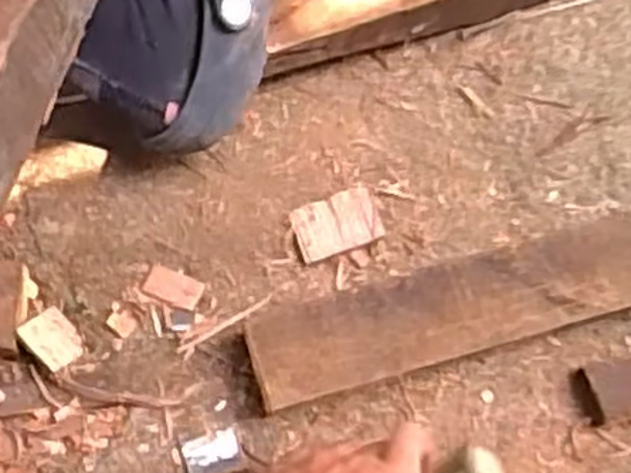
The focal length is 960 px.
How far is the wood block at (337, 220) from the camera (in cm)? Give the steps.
Endpoints: (292, 240), (378, 211)
Actual size ≈ 6.0 cm
Size in the image = √((378 − 292)² + (240 − 211)²) = 91 px
Depth = focal length × actual size ÷ size in the image = 960 × 6.0 ÷ 91 = 63.3 cm
